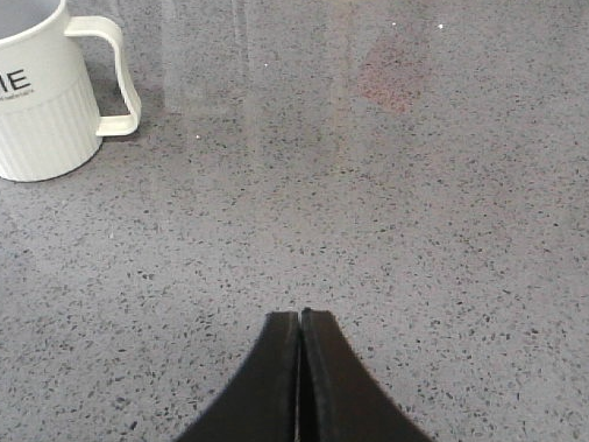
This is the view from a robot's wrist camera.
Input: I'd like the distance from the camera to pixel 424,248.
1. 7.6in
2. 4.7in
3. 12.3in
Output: 3
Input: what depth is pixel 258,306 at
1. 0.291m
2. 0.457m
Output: 1
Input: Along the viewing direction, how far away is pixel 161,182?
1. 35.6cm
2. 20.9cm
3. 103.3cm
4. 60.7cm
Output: 1
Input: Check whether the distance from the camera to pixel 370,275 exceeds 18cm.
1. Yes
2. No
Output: 1
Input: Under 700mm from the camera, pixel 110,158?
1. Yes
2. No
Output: 1
